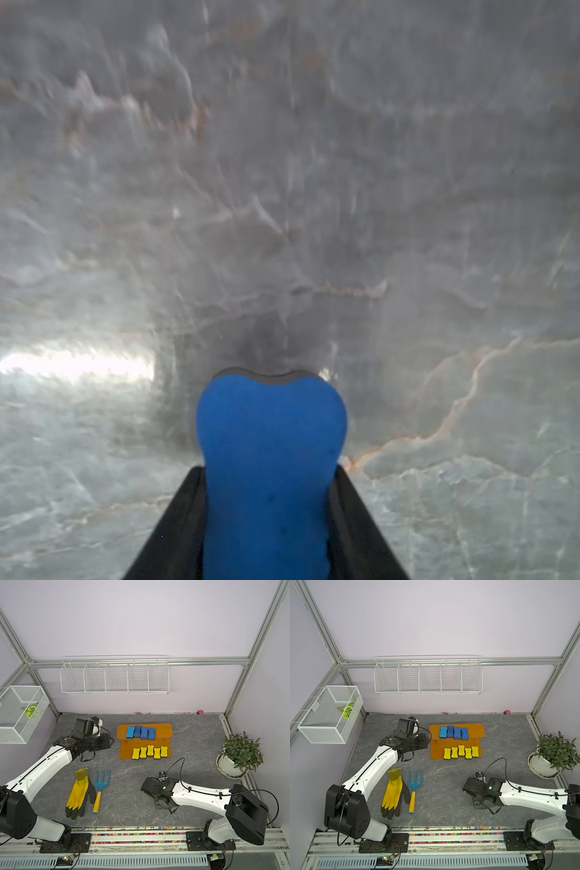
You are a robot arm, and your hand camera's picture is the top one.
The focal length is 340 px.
Measured left/right from the fingertips, the blue eraser @ [270, 420] sits 0.2 centimeters right.
In the camera picture, the vertical way to aim at the blue eraser @ [270, 420] is up.
